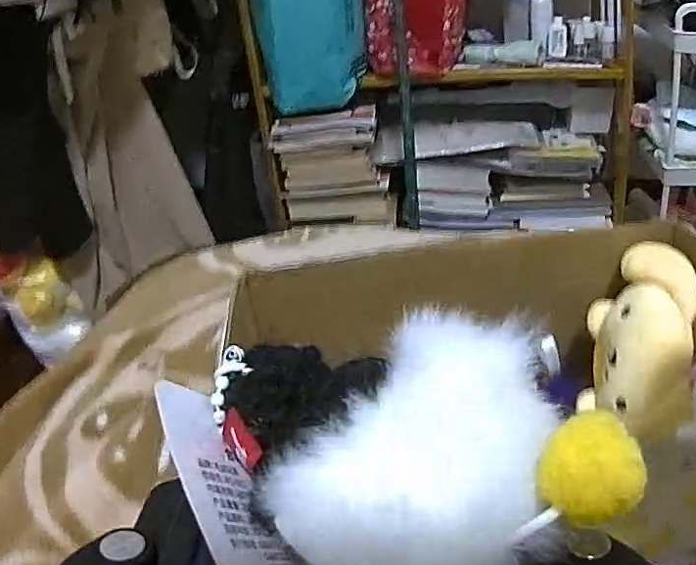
**Which one is farther, camera-wise: the point at x=51, y=107 or the point at x=334, y=196?
(a) the point at x=51, y=107
(b) the point at x=334, y=196**
(b)

**Estimate how far from the lens the point at x=119, y=88 is.
(a) 445 mm
(b) 971 mm
(c) 1433 mm
(d) 657 mm**
(b)

**From where the camera sits, does the point at x=431, y=25 lie nearer than the point at x=359, y=298?
(a) No
(b) Yes**
(a)

**Let me know the depth of the point at x=219, y=180.
(a) 1671 mm
(b) 1170 mm
(c) 819 mm**
(b)

**From where this photo was taken, how far away is the point at x=455, y=167?
(a) 1126 mm
(b) 606 mm**
(a)

**Roughly how far is the point at x=431, y=25 from the point at x=51, y=107 in the actual scene?
(a) 662 mm
(b) 468 mm**
(a)

